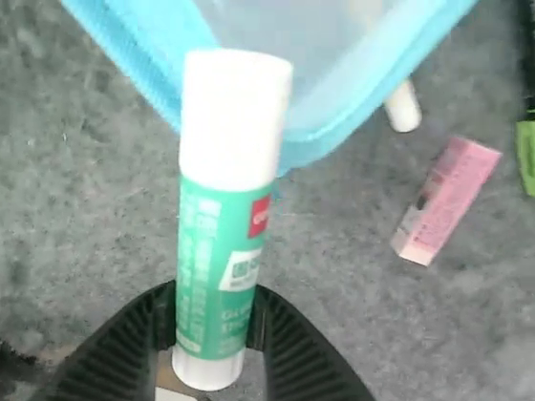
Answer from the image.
If the small pink eraser box at (465, 164) were pushed to the right in the image, would it end up nearer the photo's centre? no
Which vertical edge of the frame is the closest one to the small pink eraser box at (465, 164), left or right? right
